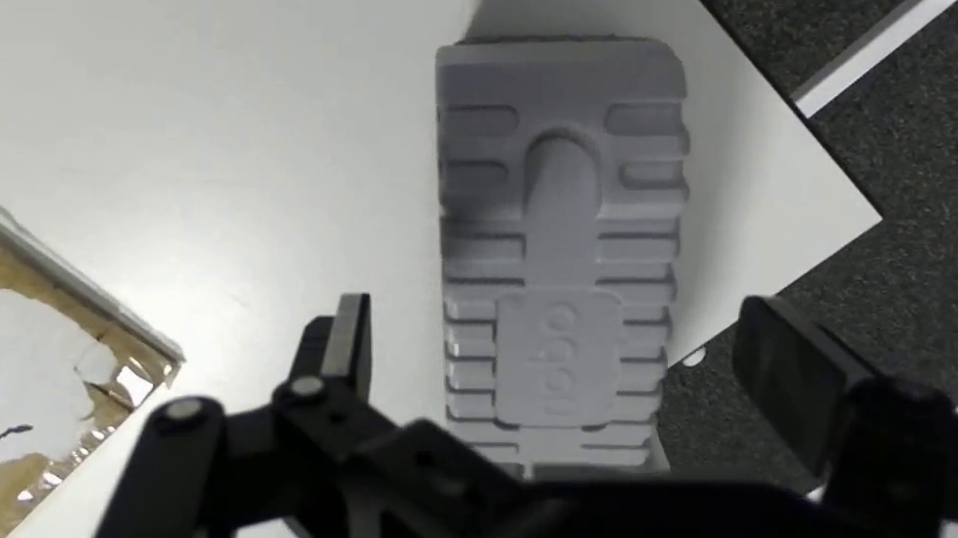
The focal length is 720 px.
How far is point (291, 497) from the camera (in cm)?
10.9
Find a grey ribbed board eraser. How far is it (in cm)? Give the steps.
Pixel: (561, 129)
Endpoints: (443, 261), (676, 254)
Size in the image = sqrt((676 - 443)**2 + (261 - 254)**2) = 233 px
Physical size ~ 4.9 cm
Depth = focal length * physical size / size in the image = 720 * 4.9 / 233 = 15.1 cm
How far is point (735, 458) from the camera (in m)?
1.16
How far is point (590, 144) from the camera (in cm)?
14.4
